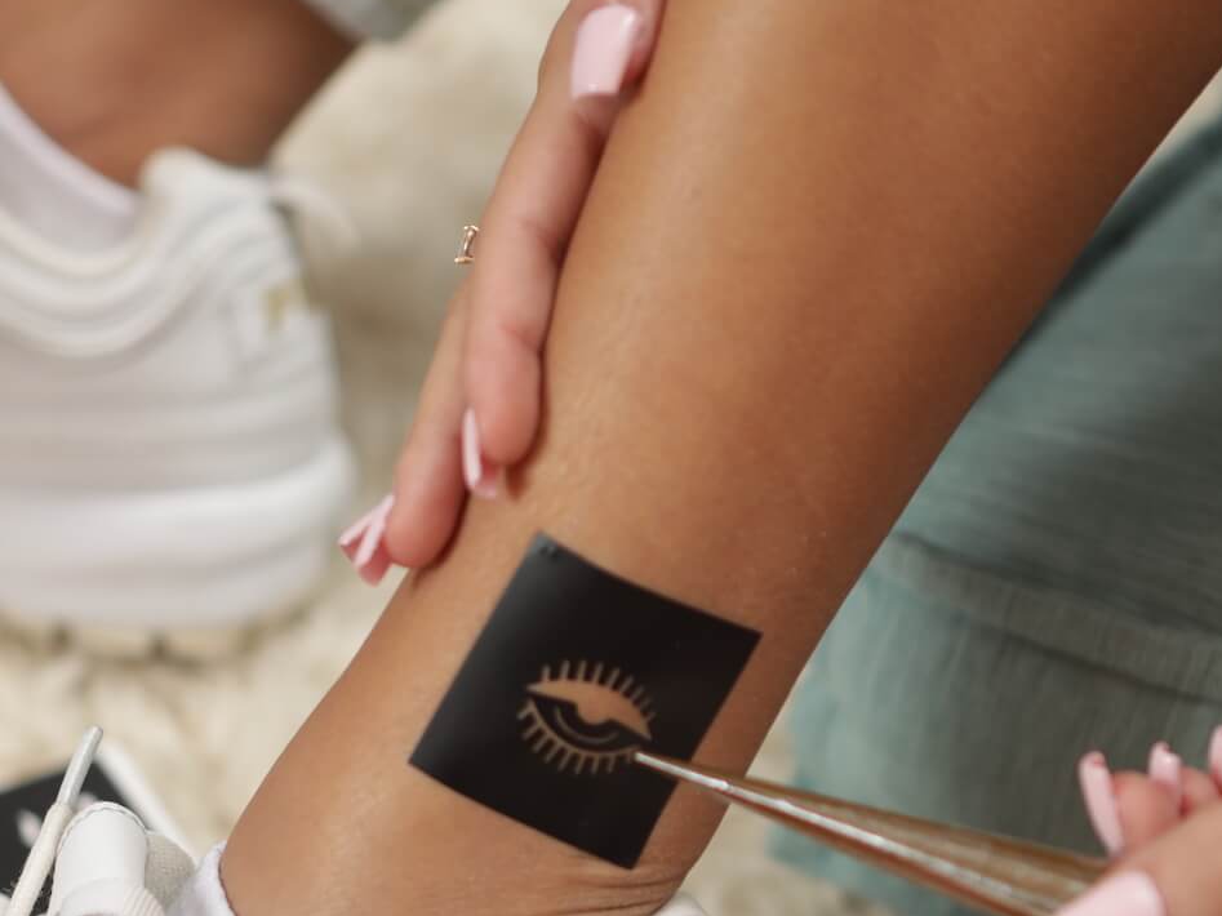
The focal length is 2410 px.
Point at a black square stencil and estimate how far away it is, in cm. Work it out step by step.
Position in the image: (581, 702)
Opposite edges: (472, 797), (689, 607)
Size in pixels = √((689 - 472)² + (797 - 607)²) = 288 px
Physical size ≈ 5.9 cm
Depth = focal length · physical size / size in pixels = 2410 · 5.9 / 288 = 49.4 cm
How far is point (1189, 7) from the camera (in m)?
0.466
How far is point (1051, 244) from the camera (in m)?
0.484
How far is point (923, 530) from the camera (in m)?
0.610
